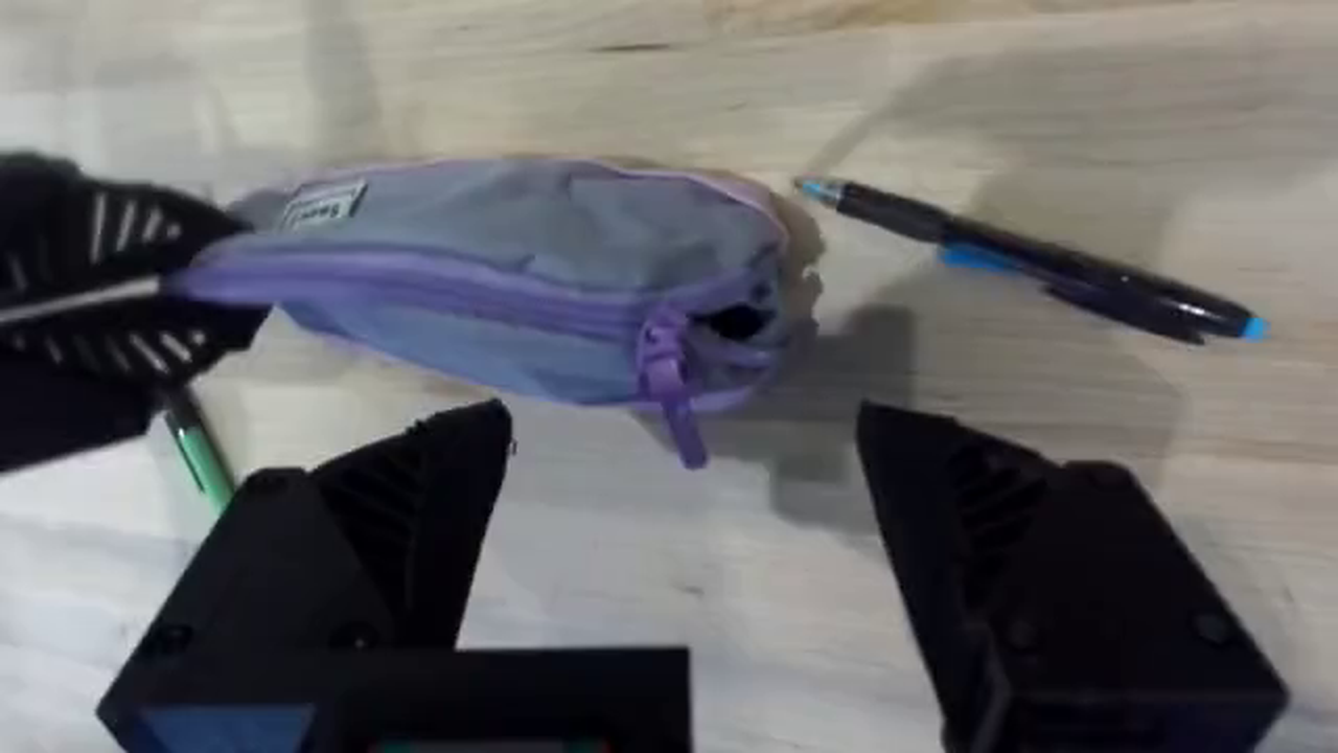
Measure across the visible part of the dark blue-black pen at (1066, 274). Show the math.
Actual size ≈ 14.9 cm
Endpoints: (797, 189), (1261, 337)
Size in the image = √((1261 - 797)² + (337 - 189)²) = 487 px
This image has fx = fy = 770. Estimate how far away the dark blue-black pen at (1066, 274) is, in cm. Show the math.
Depth = focal length · actual size / size in the image = 770 · 14.9 / 487 = 23.6 cm
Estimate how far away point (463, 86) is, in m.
0.30
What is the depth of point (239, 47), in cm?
33.4
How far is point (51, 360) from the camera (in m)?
0.23
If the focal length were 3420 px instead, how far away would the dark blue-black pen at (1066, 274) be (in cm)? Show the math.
Depth = focal length · actual size / size in the image = 3420 · 14.9 / 487 = 104.6 cm
